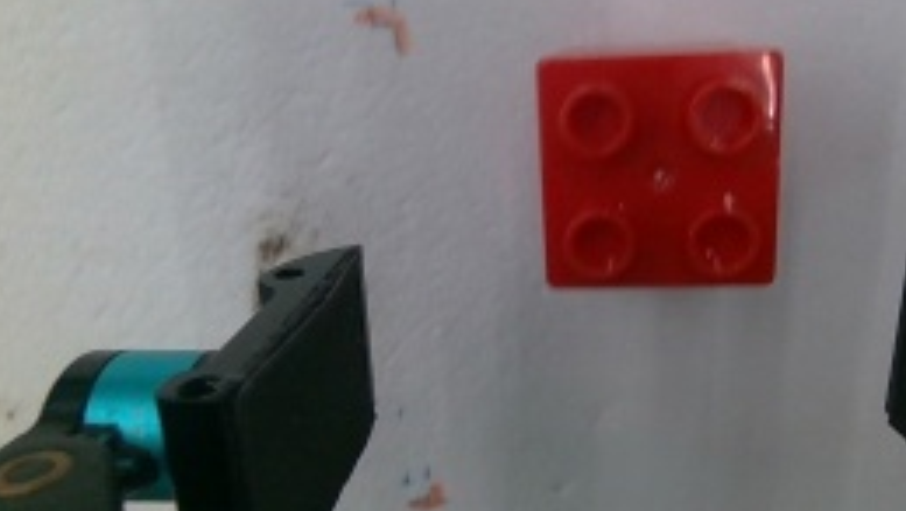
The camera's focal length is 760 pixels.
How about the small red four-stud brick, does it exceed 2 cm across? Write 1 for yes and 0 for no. 1
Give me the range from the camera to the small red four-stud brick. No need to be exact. 10 cm.
